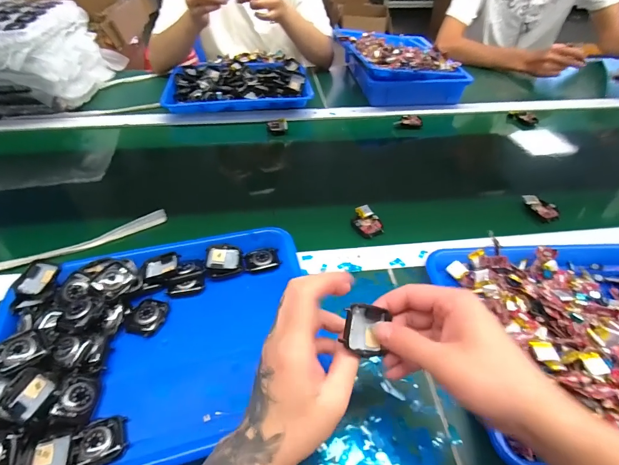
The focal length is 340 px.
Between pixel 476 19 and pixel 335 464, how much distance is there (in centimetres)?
125.6

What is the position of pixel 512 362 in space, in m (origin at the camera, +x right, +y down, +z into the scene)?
(0.134, 0.086, 0.224)

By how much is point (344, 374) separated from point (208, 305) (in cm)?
22.7

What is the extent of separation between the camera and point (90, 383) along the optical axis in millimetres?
331

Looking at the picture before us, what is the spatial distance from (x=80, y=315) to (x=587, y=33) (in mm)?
1499

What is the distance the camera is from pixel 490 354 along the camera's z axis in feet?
0.740

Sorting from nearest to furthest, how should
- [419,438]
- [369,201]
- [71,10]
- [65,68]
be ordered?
[419,438], [65,68], [71,10], [369,201]

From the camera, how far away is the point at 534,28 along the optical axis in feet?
3.370

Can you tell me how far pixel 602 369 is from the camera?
12.75 inches

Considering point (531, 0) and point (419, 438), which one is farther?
point (531, 0)

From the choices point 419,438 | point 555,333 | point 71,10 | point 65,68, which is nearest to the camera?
point 419,438

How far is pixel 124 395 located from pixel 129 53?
6.042 feet

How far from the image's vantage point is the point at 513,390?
212mm

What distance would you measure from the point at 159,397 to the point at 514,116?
86.4 cm

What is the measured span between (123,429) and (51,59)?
0.714 metres

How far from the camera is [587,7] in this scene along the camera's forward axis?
1.023 meters

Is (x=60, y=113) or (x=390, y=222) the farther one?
(x=390, y=222)

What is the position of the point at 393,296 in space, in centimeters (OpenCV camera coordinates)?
(6.9, 5.3, 27.9)

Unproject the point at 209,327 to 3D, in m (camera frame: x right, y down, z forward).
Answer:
(-0.119, 0.113, 0.403)

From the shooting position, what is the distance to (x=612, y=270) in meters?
0.454

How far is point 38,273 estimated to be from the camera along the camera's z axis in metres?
0.402

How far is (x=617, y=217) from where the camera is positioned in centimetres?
111.5
